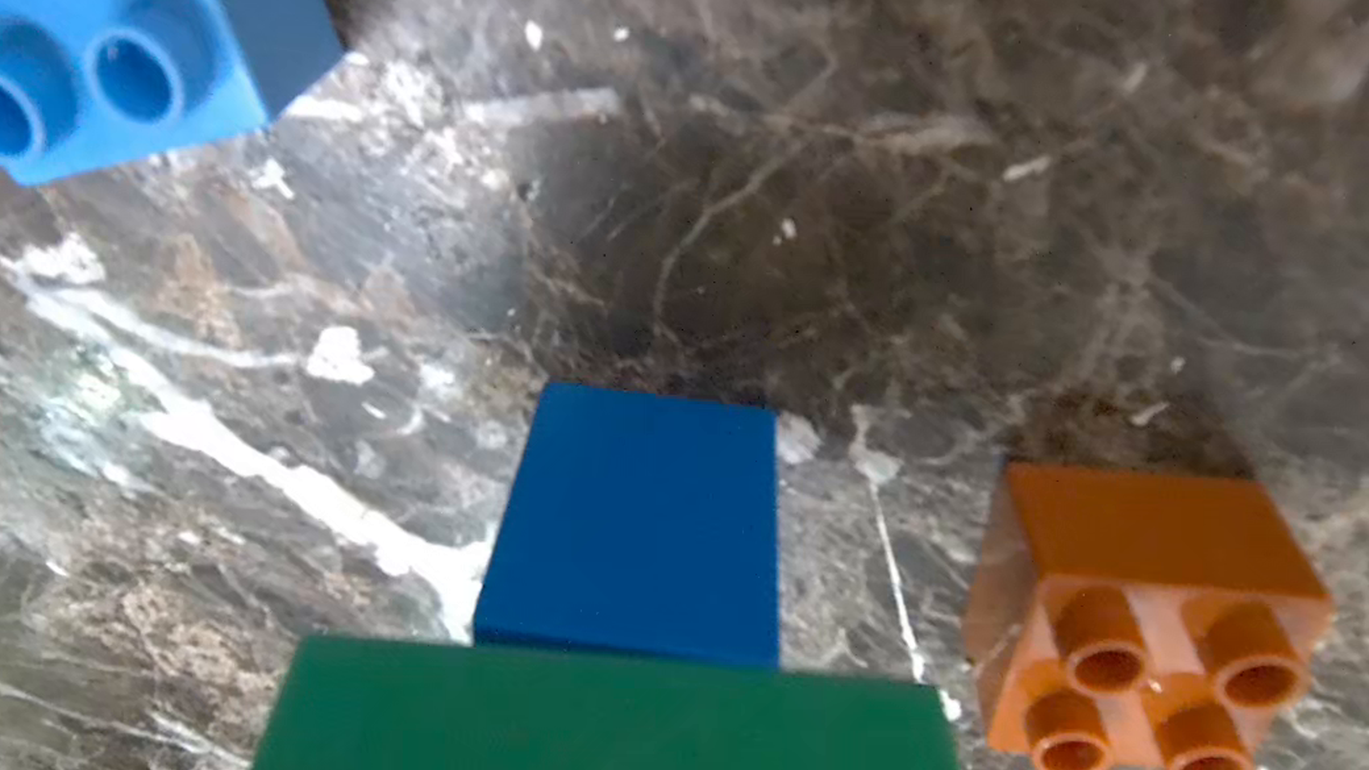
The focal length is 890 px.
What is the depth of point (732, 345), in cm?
11.5
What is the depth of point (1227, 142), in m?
0.09
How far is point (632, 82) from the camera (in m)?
0.10
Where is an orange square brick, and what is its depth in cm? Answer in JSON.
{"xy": [1153, 607], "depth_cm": 10.2}
